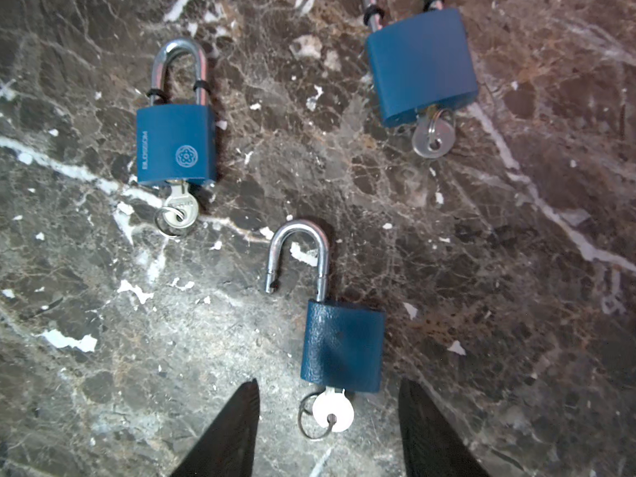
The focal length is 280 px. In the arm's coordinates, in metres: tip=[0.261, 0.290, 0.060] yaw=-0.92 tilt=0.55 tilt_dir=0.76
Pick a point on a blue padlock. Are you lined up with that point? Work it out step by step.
Blue padlock: pixel (341, 346)
Where the gripper would land: (328, 362)
Error right in the picture: about 0.006 m
Error up in the picture: about 0.007 m
Picture right, in the arm's axes = (cos(yaw), sin(yaw)) = (cos(-0.92), sin(-0.92)) = (0.606, -0.796)
Picture up, in the arm's axes = (-sin(yaw), cos(yaw)) = (0.796, 0.606)
Move = error right * picture right + error up * picture up = 0.006 * (0.606, -0.796) + 0.007 * (0.796, 0.606) = (0.009, -0.001) m
Goal = tip + move = (0.261, 0.290) + (0.009, -0.001) = (0.270, 0.289) m
Distance to move = sqrt(0.009^2 + (-0.001)^2) = 0.009 m
Lined up (within 0.02 m)? 0.009 < 0.02, so yes
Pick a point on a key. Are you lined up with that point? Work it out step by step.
Key: pixel (332, 412)
Where the gripper would land: (328, 362)
Error right in the picture: about 0.001 m
Error up in the picture: about -0.025 m
Picture right, in the arm's axes = (cos(yaw), sin(yaw)) = (cos(-0.92), sin(-0.92)) = (0.606, -0.796)
Picture up, in the arm's axes = (-sin(yaw), cos(yaw)) = (0.796, 0.606)
Move = error right * picture right + error up * picture up = 0.001 * (0.606, -0.796) + (-0.025) * (0.796, 0.606) = (-0.019, -0.016) m
Goal = tip + move = (0.261, 0.290) + (-0.019, -0.016) = (0.242, 0.274) m
Distance to move = sqrt((-0.019)^2 + (-0.016)^2) = 0.025 m
Lined up (within 0.02 m)? 0.025 >= 0.02, so no
